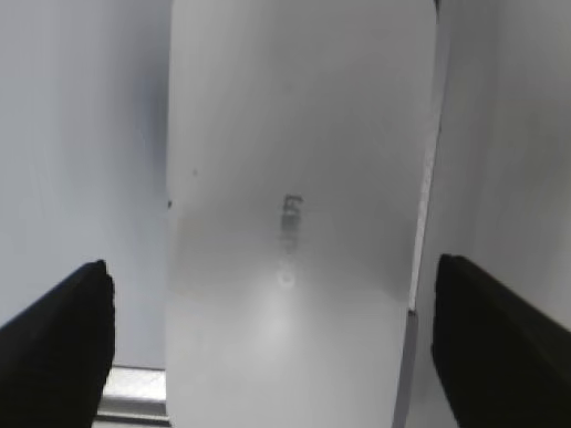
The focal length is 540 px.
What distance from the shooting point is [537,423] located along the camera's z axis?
8.2 centimetres

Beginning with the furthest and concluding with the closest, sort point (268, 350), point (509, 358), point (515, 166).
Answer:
point (515, 166) > point (268, 350) > point (509, 358)

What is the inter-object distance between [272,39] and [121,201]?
76 millimetres

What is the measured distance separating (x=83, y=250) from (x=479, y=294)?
4.85 inches

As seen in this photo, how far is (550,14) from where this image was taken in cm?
15.4

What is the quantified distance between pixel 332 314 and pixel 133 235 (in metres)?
0.07

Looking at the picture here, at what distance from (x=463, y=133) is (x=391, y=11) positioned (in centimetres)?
5.7

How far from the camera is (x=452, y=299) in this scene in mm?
111

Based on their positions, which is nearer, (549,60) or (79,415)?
(79,415)

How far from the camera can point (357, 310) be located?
0.449 ft

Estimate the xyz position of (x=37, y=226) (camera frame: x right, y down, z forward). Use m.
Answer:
(-0.079, 0.004, 0.172)

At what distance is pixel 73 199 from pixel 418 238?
0.11 meters

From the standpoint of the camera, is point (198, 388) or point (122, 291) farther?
point (122, 291)

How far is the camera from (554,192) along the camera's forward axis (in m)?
0.17

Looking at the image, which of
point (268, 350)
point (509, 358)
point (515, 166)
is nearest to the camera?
point (509, 358)

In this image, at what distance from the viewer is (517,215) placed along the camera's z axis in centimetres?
17.0

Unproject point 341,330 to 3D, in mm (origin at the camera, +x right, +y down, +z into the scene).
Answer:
(14, 29, 139)

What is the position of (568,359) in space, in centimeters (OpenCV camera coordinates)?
(4.1, 2.1, 8.2)

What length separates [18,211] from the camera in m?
0.17

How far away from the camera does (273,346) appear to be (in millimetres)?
140

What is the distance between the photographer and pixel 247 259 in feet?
0.44

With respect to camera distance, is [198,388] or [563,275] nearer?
[198,388]
